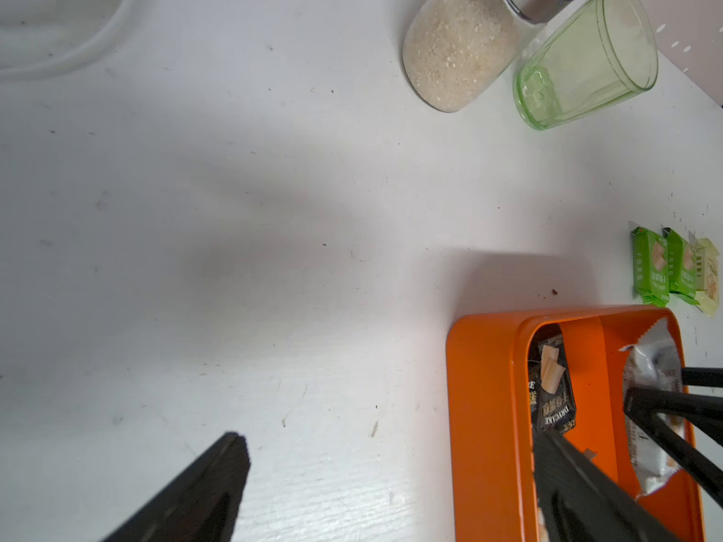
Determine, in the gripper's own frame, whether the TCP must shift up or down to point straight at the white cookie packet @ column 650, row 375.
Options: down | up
down

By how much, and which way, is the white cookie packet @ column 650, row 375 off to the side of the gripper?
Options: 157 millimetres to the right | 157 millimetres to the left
157 millimetres to the right

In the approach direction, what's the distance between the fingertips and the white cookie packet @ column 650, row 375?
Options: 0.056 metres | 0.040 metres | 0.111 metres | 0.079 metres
0.079 metres

